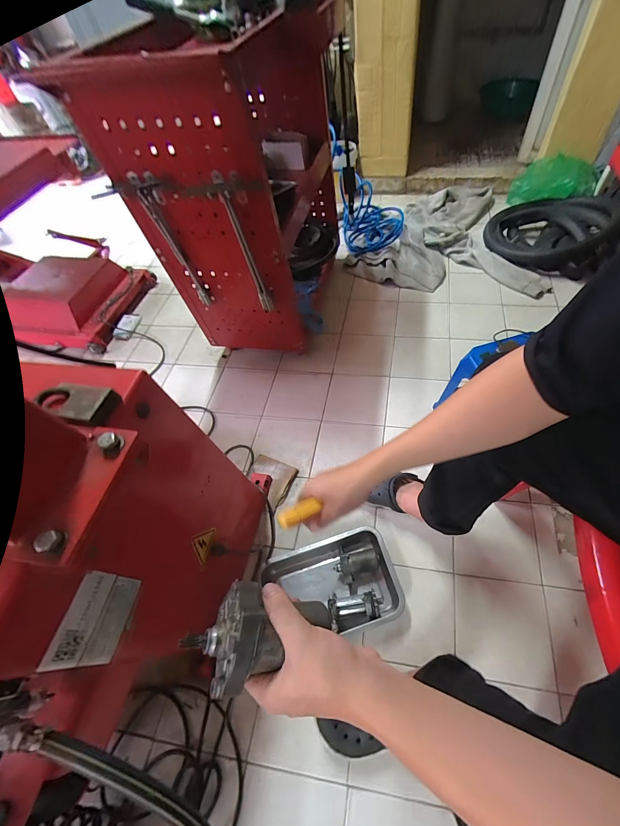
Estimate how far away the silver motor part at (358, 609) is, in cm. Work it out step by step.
Opposite edges: (330, 614), (382, 603)
True size ≈ 11.8 cm
Apparent size = √((382 − 330)² + (614 − 603)²) = 53 px
Focal length ≈ 310 px
Distance from the camera = focal length × true size / apparent size = 310 × 11.8 / 53 = 69.0 cm
